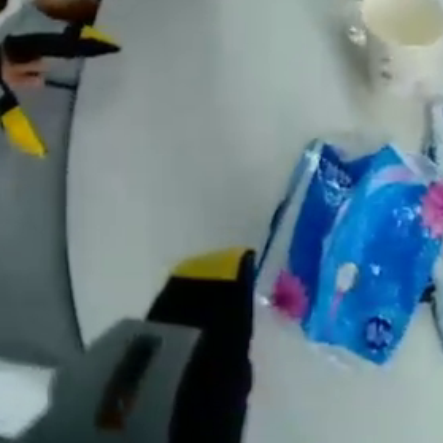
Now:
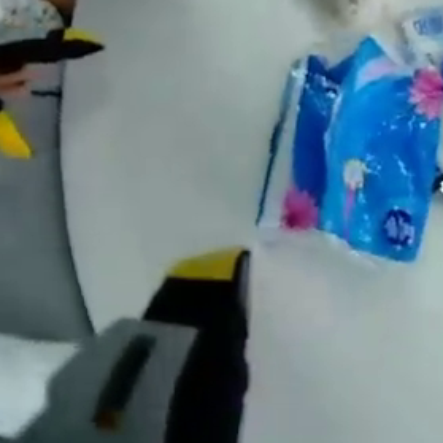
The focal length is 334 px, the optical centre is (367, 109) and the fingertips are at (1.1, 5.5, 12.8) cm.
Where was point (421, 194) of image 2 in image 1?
[406, 306]
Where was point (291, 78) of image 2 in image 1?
[304, 159]
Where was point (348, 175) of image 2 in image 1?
[340, 278]
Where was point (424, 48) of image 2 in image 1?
out of view
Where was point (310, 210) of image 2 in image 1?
[299, 298]
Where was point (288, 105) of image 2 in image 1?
[295, 188]
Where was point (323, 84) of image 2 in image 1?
[335, 175]
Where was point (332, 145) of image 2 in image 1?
[331, 250]
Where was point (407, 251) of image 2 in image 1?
[381, 356]
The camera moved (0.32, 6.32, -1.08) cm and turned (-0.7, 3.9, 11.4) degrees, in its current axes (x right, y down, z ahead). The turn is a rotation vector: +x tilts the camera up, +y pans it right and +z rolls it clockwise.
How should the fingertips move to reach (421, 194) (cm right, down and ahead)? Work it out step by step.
In image 1: (406, 306)
Lens distortion: too large to triangulate
Depth by eye: about 19.1 cm
Right of the camera: about 3.2 cm
Down from the camera: about 5.1 cm
Offset = (right, down, depth) - fingertips = (3.2, 5.1, 19.1) - (1.1, 5.5, 12.8) = (2.1, -0.4, 6.3) cm
If I closed now, would that point be between the fingertips? no
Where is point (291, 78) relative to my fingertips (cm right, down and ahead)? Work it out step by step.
In image 1: (304, 159)
Lens distortion: small
Corrected for the turn = (304, 159) rotated by (0.7, -3.9, -11.4) degrees = (291, 169)
Disparity in y = 169 - 78 = 91 px
Pixels from centre = 169 - 109 = 60 px
Depth = (focal length * move down - pixels from centre * move ahead) / disparity = (334 * 6.32 - 60 * (-1.08)) / 91 = (2110.88 - (-64.8)) / 91 = 2175.68 / 91 = 23.9 cm
Right of the camera = (x - centre x) * depth / focal length = (291 - 367) * 23.9 / 334 = -5.4 cm
Down from the camera = (y - centre y) * depth / focal length = (78 - 109) * 23.9 / 334 = -2.2 cm
Offset = (right, down, depth) - fingertips = (-5.4, -2.2, 23.9) - (1.1, 5.5, 12.8) = (-6.5, -7.7, 11.1) cm
If I closed now, would that point be between the fingertips? no
